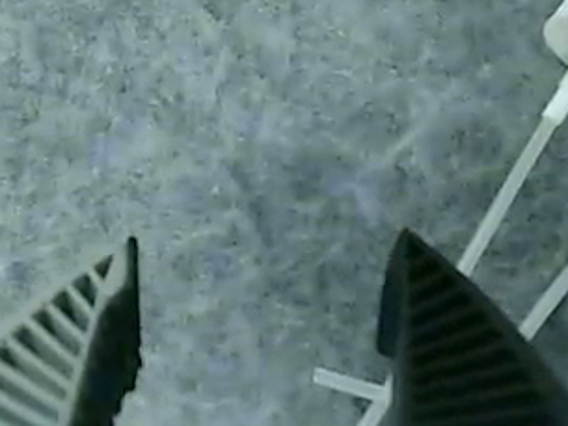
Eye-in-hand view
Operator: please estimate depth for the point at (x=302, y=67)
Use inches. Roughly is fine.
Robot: 7 in
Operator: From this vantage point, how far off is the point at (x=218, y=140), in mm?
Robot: 177 mm
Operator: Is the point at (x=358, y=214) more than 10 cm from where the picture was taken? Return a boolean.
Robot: true
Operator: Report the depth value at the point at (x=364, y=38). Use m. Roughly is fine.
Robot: 0.18 m
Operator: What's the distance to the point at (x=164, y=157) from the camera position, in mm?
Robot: 176 mm
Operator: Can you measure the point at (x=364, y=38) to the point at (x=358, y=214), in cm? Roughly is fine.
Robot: 4 cm
